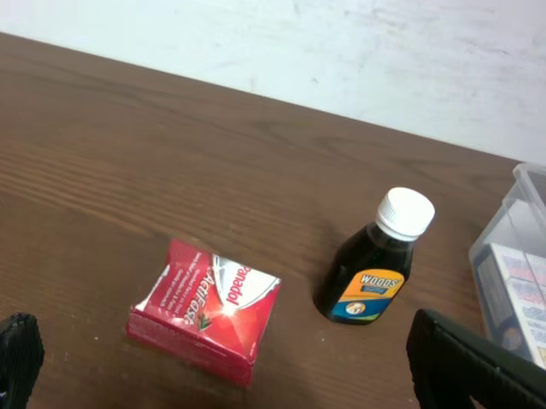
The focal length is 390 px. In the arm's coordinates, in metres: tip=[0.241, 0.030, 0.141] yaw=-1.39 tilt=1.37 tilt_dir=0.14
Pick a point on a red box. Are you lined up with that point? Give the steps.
Red box: pixel (201, 317)
Where the gripper would land if it went straight down: below the image
Gap right in the image ≈ 0.015 m
Gap up in the image ≈ 0.090 m
Image right, in the arm's axes = (cos(yaw), sin(yaw)) = (cos(-1.39), sin(-1.39)) = (0.180, -0.984)
Image up, in the arm's axes = (-sin(yaw), cos(yaw)) = (0.984, 0.180)
Move = gap right · image right + gap up · image up = 0.015 · (0.180, -0.984) + 0.090 · (0.984, 0.180) = (0.091, 0.001) m
New position = tip + move = (0.241, 0.030) + (0.091, 0.001) = (0.332, 0.031) m
Distance to move = √(0.091² + 0.001²) = 0.091 m
Lined up (within 0.02 m)? 0.091 ≥ 0.02, so no
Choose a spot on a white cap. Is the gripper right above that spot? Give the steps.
White cap: pixel (405, 211)
Where the gripper would land if it went straight down: below the image
Gap right in the image ≈ 0.125 m
Gap up in the image ≈ 0.123 m
Image right, in the arm's axes = (cos(yaw), sin(yaw)) = (cos(-1.39), sin(-1.39)) = (0.180, -0.984)
Image up, in the arm's axes = (-sin(yaw), cos(yaw)) = (0.984, 0.180)
Move = gap right · image right + gap up · image up = 0.125 · (0.180, -0.984) + 0.123 · (0.984, 0.180) = (0.144, -0.101) m
New position = tip + move = (0.241, 0.030) + (0.144, -0.101) = (0.385, -0.071) m
Distance to move = √(0.144² + (-0.101)²) = 0.176 m
Lined up (within 0.02 m)? 0.176 ≥ 0.02, so no
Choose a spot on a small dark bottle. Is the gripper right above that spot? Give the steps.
Small dark bottle: pixel (368, 275)
Where the gripper would land if it went straight down: below the image
Gap right in the image ≈ 0.124 m
Gap up in the image ≈ 0.119 m
Image right, in the arm's axes = (cos(yaw), sin(yaw)) = (cos(-1.39), sin(-1.39)) = (0.180, -0.984)
Image up, in the arm's axes = (-sin(yaw), cos(yaw)) = (0.984, 0.180)
Move = gap right · image right + gap up · image up = 0.124 · (0.180, -0.984) + 0.119 · (0.984, 0.180) = (0.139, -0.101) m
New position = tip + move = (0.241, 0.030) + (0.139, -0.101) = (0.380, -0.071) m
Distance to move = √(0.139² + (-0.101)²) = 0.172 m
Lined up (within 0.02 m)? 0.172 ≥ 0.02, so no
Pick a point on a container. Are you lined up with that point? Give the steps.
Container: pixel (532, 251)
Where the gripper would land if it went straight down: below the image
Gap right in the image ≈ 0.251 m
Gap up in the image ≈ 0.142 m
Image right, in the arm's axes = (cos(yaw), sin(yaw)) = (cos(-1.39), sin(-1.39)) = (0.180, -0.984)
Image up, in the arm's axes = (-sin(yaw), cos(yaw)) = (0.984, 0.180)
Move = gap right · image right + gap up · image up = 0.251 · (0.180, -0.984) + 0.142 · (0.984, 0.180) = (0.185, -0.221) m
New position = tip + move = (0.241, 0.030) + (0.185, -0.221) = (0.426, -0.191) m
Distance to move = √(0.185² + (-0.221)²) = 0.288 m
Lined up (within 0.02 m)? 0.288 ≥ 0.02, so no
